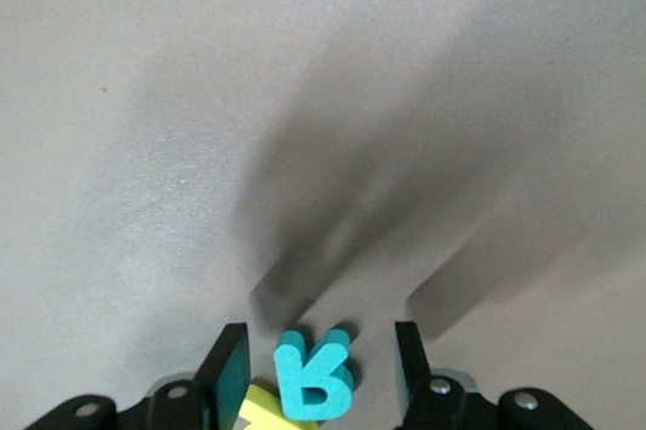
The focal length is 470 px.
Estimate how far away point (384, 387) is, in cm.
17.2
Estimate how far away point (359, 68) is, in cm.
13.4
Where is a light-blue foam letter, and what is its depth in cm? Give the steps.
Location: (315, 382)
Endpoints: (277, 377), (350, 373)
Span in pixels = √((350 - 277)² + (377 - 373)²) = 73 px
True span ≈ 2.5 cm
Depth = focal length × true span / span in pixels = 470 × 2.5 / 73 = 16.1 cm
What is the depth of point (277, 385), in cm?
17.5
